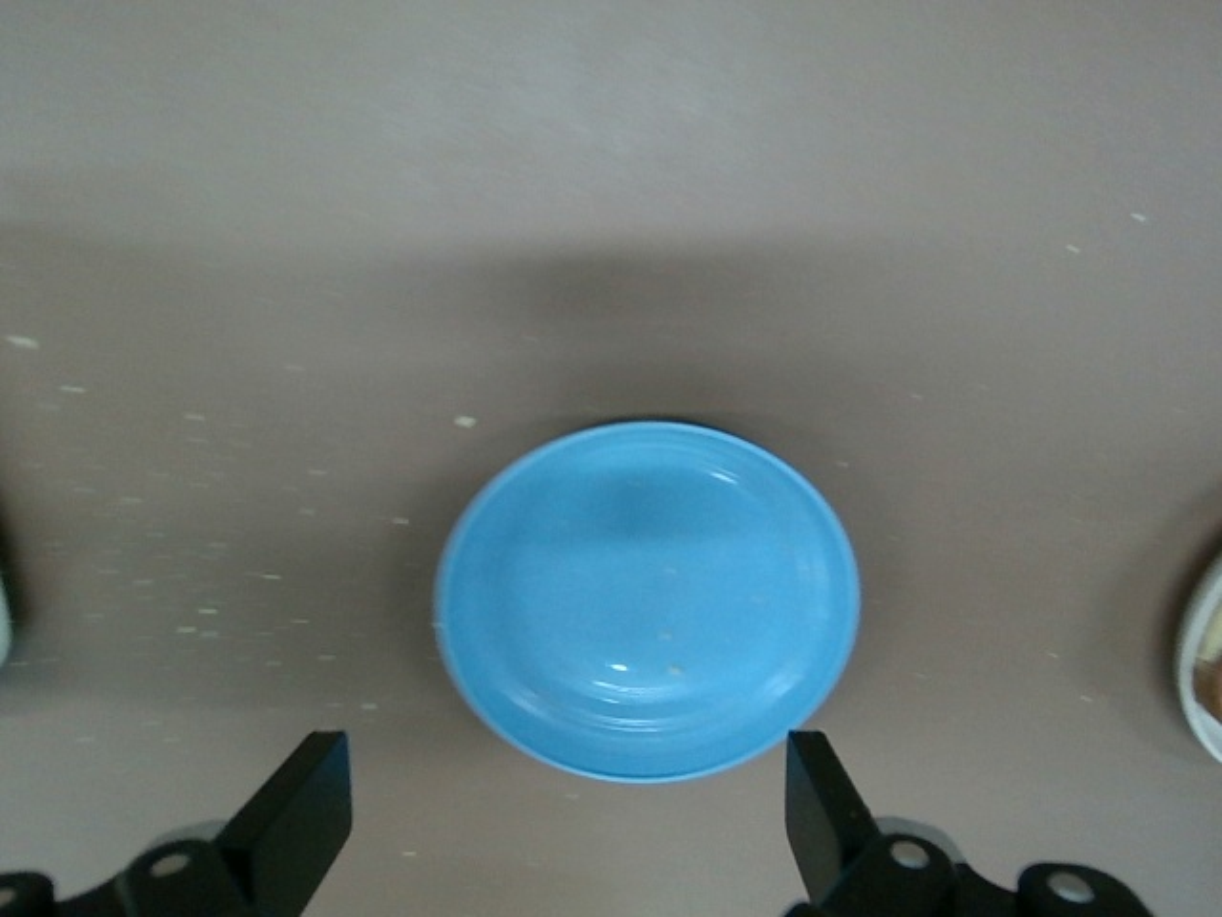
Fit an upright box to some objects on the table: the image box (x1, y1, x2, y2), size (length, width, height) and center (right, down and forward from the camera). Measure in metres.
blue plate: [437, 422, 859, 783], [0.196, 0.192, 0.022], [0.019, 0.074, 0.367] m

